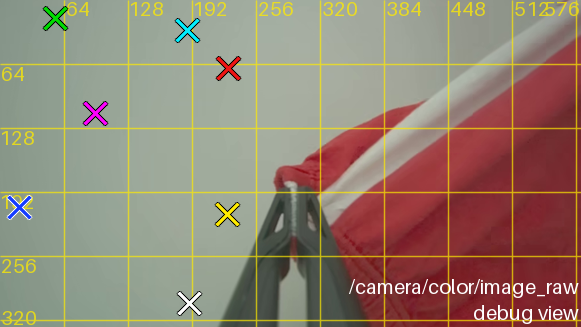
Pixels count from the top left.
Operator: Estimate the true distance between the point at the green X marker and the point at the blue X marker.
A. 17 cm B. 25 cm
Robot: B. 25 cm
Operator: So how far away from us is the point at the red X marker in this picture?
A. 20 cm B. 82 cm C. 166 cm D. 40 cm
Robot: D. 40 cm
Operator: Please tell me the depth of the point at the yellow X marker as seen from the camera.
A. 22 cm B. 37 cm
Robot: B. 37 cm
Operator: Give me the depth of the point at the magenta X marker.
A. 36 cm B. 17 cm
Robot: A. 36 cm
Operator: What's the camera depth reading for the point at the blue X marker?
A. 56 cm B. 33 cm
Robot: B. 33 cm
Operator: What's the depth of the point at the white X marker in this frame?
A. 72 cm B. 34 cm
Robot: B. 34 cm
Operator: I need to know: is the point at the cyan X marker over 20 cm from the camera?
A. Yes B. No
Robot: A. Yes
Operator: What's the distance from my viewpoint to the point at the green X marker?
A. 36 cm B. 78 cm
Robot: A. 36 cm
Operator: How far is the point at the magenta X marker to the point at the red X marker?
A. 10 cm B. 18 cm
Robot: B. 18 cm
